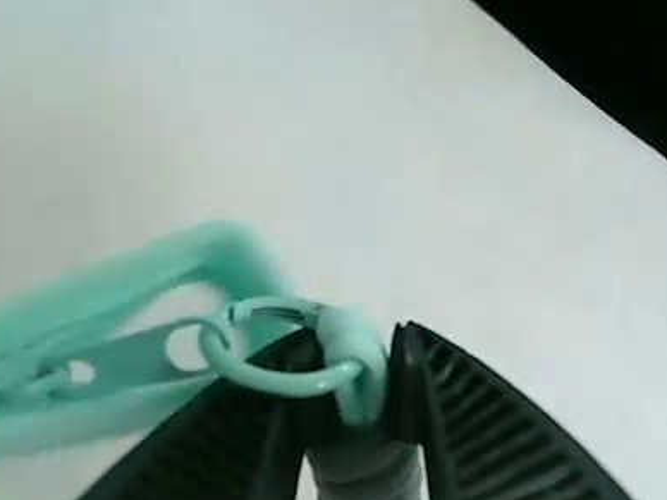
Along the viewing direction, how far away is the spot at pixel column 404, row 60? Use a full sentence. From where the picture was taken, the spot at pixel column 404, row 60 is about 38.1 cm away.
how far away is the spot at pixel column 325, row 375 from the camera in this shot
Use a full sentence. The range from the camera to the spot at pixel column 325, row 375 is 12.1 cm.
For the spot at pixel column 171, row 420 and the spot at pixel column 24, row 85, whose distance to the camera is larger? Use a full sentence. From the camera's viewpoint, the farther of the spot at pixel column 171, row 420 and the spot at pixel column 24, row 85 is the spot at pixel column 24, row 85.
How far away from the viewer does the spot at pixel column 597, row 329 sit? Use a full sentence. As far as I can tell, the spot at pixel column 597, row 329 is 34.7 cm from the camera.
